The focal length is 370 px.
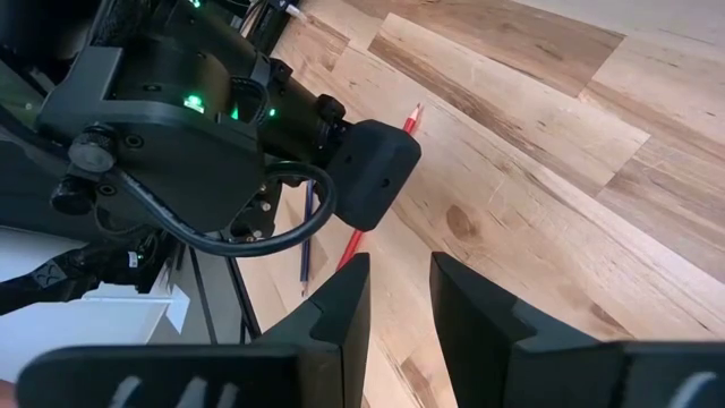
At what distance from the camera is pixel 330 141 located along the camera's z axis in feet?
0.749

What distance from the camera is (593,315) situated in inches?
7.84

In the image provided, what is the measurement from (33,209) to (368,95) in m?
2.930

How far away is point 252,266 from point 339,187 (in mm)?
306

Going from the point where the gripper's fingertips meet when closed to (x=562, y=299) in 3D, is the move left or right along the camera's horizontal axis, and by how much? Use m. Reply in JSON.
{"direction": "right", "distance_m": 0.101}

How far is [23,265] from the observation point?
2.348 metres

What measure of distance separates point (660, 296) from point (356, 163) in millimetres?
168

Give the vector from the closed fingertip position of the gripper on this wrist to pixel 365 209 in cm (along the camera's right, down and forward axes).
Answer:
(-1.3, -1.6, 8.6)

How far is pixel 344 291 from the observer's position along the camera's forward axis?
7.8 centimetres

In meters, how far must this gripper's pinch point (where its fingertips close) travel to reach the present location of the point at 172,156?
0.095

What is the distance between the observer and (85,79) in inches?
5.06

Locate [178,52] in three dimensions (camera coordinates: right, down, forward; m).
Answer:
(-0.069, -0.055, 0.132)

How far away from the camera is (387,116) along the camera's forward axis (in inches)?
13.83

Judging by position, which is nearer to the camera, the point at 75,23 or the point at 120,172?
the point at 120,172

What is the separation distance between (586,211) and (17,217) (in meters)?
3.195

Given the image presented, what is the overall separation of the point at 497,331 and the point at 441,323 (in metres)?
0.032

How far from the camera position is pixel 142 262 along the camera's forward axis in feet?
2.299

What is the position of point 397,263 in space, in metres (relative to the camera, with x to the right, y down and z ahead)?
(0.023, 0.048, 0.303)

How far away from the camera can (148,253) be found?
27.94 inches

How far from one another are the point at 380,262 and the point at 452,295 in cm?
23.4

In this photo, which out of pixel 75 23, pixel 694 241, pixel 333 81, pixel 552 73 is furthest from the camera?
pixel 333 81

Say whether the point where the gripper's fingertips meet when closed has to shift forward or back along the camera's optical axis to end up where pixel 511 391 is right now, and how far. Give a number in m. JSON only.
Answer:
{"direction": "back", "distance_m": 0.050}

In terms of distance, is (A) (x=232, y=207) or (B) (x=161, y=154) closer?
(B) (x=161, y=154)

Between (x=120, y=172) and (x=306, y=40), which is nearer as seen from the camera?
(x=120, y=172)

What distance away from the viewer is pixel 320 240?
380mm

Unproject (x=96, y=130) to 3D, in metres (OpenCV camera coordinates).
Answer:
(-0.092, -0.025, 0.123)

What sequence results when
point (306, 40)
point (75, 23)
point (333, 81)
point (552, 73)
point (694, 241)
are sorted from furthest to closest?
1. point (306, 40)
2. point (333, 81)
3. point (552, 73)
4. point (694, 241)
5. point (75, 23)
